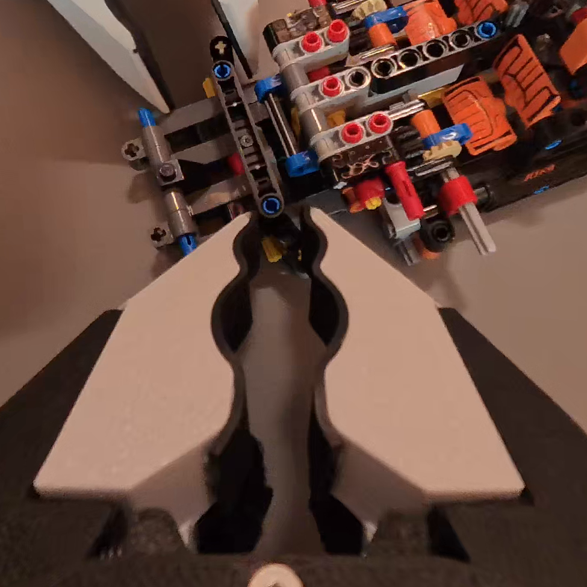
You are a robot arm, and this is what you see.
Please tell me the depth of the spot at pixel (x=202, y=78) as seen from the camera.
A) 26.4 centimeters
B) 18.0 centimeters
B

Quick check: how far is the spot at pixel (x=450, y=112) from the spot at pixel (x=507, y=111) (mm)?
17 millimeters

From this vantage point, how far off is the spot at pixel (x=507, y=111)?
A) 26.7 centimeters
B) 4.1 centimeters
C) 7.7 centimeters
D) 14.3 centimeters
D

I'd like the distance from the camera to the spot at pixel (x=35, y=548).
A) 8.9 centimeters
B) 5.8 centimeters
B

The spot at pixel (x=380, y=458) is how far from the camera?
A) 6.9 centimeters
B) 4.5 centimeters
A

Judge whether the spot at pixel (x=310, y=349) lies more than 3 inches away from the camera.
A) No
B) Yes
B

